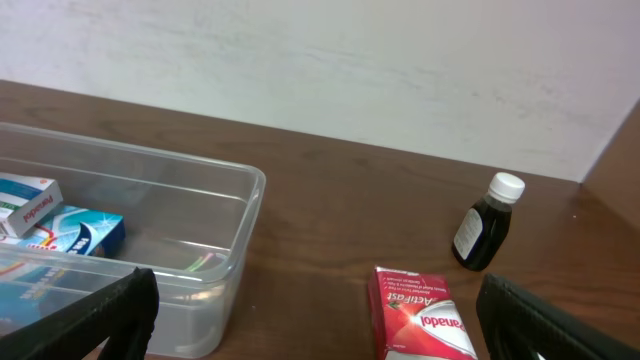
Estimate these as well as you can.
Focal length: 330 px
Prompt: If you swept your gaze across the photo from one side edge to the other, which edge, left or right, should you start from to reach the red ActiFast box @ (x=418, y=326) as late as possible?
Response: left

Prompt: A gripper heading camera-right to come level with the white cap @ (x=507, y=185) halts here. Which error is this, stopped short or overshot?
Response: stopped short

